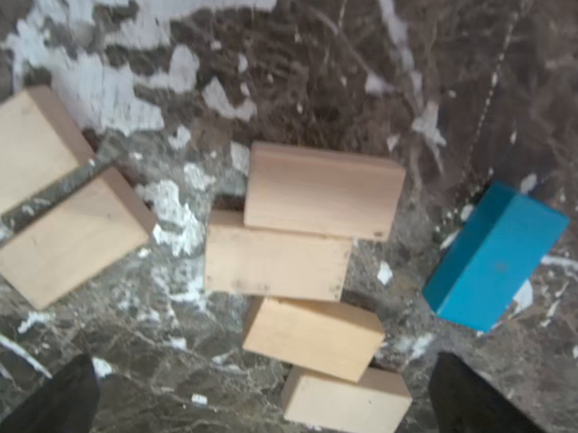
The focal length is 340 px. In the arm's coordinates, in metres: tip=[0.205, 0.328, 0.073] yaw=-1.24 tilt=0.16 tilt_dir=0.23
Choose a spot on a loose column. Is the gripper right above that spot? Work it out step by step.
Loose column: at (277, 262)
Spot straight below the gripper: (263, 270)
Offset right in the image ≈ 0.006 m
Offset up in the image ≈ 0.003 m
Image right, in the arm's axes = (cos(yaw), sin(yaw)) = (cos(-1.24), sin(-1.24)) = (0.325, -0.946)
Image up, in the arm's axes = (-sin(yaw), cos(yaw)) = (0.946, 0.325)
Move = offset right × image right + offset up × image up = 0.006 × (0.325, -0.946) + 0.003 × (0.946, 0.325) = (0.005, -0.005) m
Goal = tip + move = (0.205, 0.328) + (0.005, -0.005) = (0.210, 0.323) m
Length of the move = √(0.005² + (-0.005)²) = 0.007 m
Lined up (within 0.02 m)? 0.007 < 0.02, so yes
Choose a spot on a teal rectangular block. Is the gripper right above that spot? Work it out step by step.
Teal rectangular block: at (494, 256)
Spot straight below the gripper: (263, 270)
Offset right in the image ≈ 0.098 m
Offset up in the image ≈ 0.004 m
Image right, in the arm's axes = (cos(yaw), sin(yaw)) = (cos(-1.24), sin(-1.24)) = (0.325, -0.946)
Image up, in the arm's axes = (-sin(yaw), cos(yaw)) = (0.946, 0.325)
Move = offset right × image right + offset up × image up = 0.098 × (0.325, -0.946) + 0.004 × (0.946, 0.325) = (0.036, -0.091) m
Goal = tip + move = (0.205, 0.328) + (0.036, -0.091) = (0.241, 0.237) m
Length of the move = √(0.036² + (-0.091)²) = 0.098 m
Lined up (within 0.02 m)? 0.098 ≥ 0.02, so no
